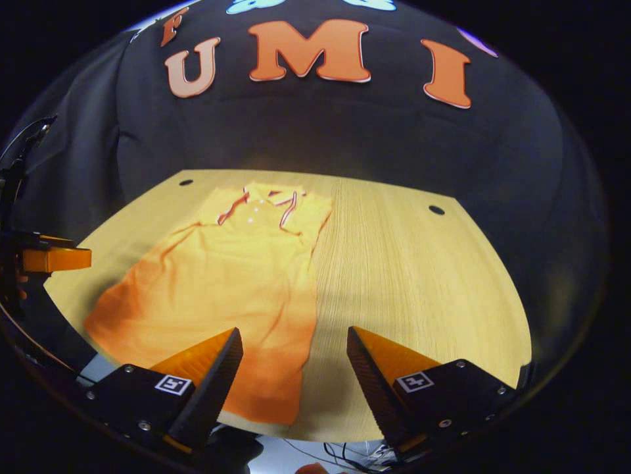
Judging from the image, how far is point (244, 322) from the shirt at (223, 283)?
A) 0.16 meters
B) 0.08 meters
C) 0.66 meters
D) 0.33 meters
B

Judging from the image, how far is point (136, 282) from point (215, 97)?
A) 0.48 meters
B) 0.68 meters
B

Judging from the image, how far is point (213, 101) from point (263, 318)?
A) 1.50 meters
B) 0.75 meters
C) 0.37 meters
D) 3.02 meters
B

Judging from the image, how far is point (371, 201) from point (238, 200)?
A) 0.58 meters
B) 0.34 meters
B

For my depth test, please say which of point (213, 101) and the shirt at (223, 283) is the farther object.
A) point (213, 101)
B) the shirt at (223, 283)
A

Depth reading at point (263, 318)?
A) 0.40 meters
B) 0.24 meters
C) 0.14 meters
B

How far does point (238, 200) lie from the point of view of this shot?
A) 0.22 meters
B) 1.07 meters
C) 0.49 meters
C

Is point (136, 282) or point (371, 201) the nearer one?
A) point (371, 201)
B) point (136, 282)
B

